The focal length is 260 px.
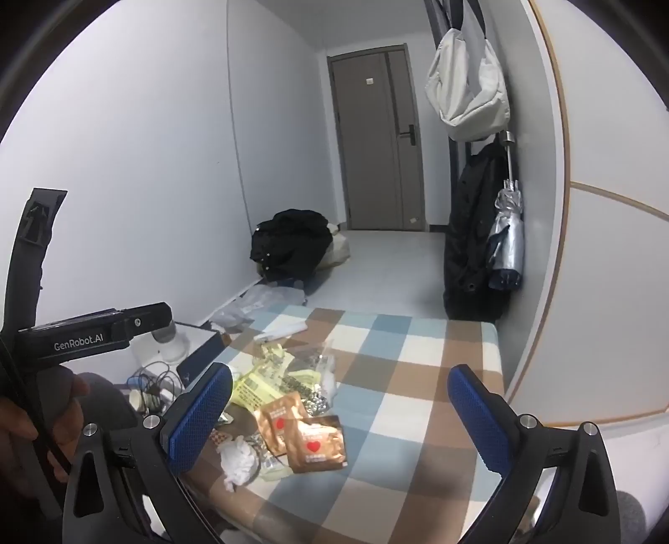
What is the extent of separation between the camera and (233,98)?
1085 millimetres

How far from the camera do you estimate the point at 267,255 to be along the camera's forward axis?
1.223 m

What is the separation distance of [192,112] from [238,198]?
571 mm

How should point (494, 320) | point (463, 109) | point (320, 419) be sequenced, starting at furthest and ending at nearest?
point (494, 320)
point (463, 109)
point (320, 419)

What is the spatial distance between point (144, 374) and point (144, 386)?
3.11 inches

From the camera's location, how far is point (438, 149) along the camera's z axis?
2002 mm

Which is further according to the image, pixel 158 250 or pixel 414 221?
pixel 414 221

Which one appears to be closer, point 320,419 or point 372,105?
point 320,419

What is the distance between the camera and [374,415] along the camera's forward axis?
276 millimetres

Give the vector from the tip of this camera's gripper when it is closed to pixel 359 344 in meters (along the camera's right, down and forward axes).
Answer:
(0.026, 0.049, 0.267)

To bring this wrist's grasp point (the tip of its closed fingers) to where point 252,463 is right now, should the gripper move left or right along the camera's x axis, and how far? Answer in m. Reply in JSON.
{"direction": "left", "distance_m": 0.092}

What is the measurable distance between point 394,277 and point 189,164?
131.4cm

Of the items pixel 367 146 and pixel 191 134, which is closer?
pixel 191 134

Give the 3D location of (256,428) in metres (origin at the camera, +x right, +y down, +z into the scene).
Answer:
(-0.105, 0.169, 0.269)

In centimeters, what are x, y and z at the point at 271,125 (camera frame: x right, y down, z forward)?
(-48.2, -112.0, 145.9)

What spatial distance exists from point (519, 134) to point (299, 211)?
1271mm

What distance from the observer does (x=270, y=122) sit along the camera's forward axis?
1.432 m

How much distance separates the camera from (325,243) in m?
1.432

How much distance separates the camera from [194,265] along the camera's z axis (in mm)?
1078

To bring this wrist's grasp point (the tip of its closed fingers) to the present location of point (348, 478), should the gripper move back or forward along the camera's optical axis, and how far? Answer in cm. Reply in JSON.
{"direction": "forward", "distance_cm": 7.7}

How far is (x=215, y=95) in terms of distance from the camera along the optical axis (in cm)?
95.8

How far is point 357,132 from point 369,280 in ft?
5.318

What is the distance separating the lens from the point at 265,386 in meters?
0.287

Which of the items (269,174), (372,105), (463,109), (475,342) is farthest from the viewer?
(372,105)

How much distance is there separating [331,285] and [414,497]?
4.591 feet

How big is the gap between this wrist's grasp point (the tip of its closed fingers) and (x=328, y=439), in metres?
0.154

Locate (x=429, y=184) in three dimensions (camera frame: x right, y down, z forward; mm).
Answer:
(819, -994, 2199)
